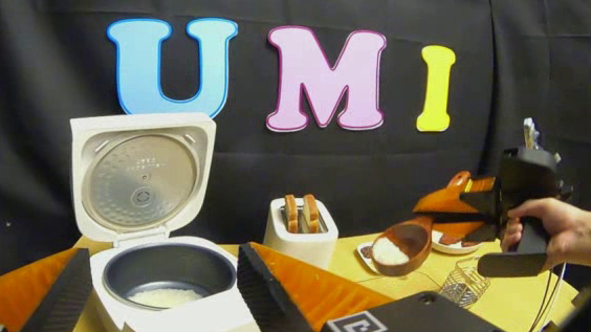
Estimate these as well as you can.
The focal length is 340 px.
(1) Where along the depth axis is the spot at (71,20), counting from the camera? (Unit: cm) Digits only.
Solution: 62.8
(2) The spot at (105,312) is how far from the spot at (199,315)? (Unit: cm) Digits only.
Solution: 15.9
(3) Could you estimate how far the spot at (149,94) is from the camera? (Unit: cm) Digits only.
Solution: 76.0
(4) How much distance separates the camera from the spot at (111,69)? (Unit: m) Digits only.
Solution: 0.711
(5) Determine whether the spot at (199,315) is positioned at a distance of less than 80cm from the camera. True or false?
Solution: true
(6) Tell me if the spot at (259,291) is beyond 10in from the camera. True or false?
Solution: false
